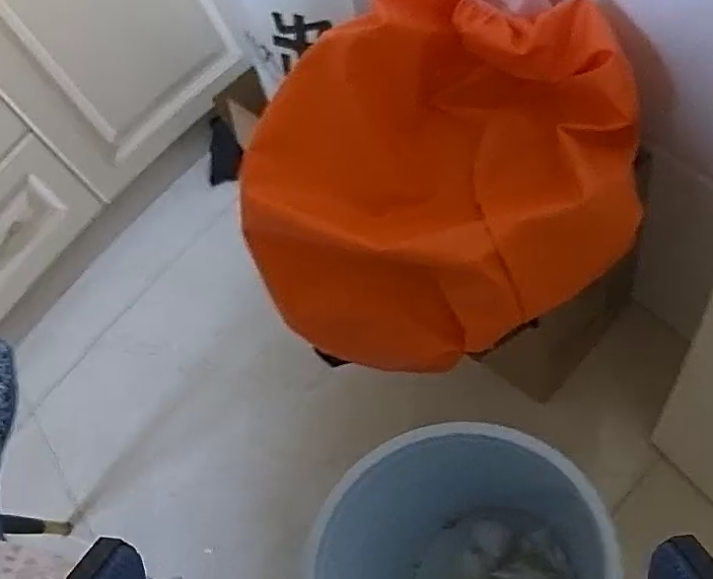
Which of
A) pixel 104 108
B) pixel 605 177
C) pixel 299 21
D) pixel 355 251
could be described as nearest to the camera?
pixel 605 177

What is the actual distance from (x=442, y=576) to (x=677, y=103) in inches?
20.26

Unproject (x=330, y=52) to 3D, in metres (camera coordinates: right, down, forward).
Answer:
(-0.022, -0.188, 0.460)

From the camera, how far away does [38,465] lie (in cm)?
91.0

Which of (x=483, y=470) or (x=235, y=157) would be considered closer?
(x=483, y=470)

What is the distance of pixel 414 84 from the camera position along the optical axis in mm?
472

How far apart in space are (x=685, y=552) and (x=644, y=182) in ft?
1.722

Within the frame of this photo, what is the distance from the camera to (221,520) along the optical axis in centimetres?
77.3

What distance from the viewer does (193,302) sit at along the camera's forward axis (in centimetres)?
96.6

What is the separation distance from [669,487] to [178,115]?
97.0 centimetres

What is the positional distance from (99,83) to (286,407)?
23.77 inches

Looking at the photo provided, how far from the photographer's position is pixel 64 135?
2.965ft

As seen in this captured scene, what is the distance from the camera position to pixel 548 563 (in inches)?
22.10

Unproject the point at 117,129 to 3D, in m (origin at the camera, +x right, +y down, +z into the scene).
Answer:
(-0.407, -0.281, 0.969)

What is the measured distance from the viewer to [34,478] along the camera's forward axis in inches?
35.46

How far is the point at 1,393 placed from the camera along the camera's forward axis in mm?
359

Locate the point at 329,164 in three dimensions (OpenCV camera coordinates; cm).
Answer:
(-2.2, -10.1, 48.5)

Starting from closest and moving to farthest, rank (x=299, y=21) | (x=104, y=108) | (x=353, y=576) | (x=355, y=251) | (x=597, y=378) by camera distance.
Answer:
(x=355, y=251), (x=353, y=576), (x=299, y=21), (x=597, y=378), (x=104, y=108)

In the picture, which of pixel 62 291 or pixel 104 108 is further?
pixel 62 291

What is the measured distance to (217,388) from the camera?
0.874 metres

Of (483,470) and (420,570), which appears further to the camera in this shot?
(420,570)

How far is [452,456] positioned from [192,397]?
49.6 cm

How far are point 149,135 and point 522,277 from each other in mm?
815
